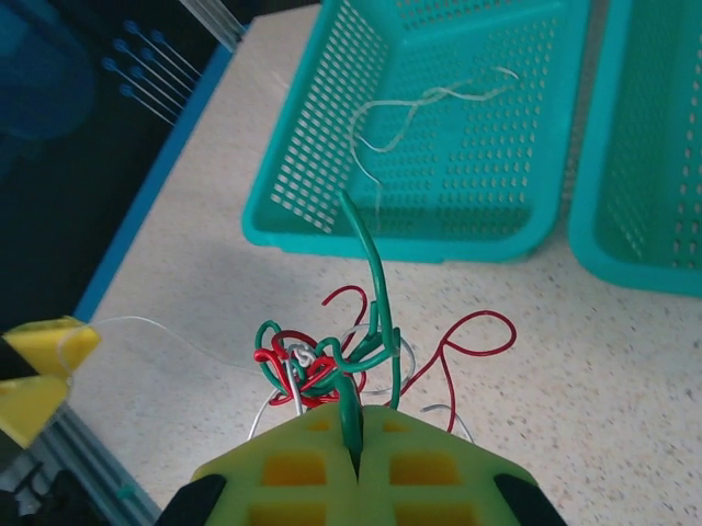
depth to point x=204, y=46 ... 31.2in
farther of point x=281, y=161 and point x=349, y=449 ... point x=281, y=161
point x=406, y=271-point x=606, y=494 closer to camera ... point x=606, y=494
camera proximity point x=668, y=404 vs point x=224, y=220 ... point x=668, y=404
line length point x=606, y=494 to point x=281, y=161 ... 14.1in
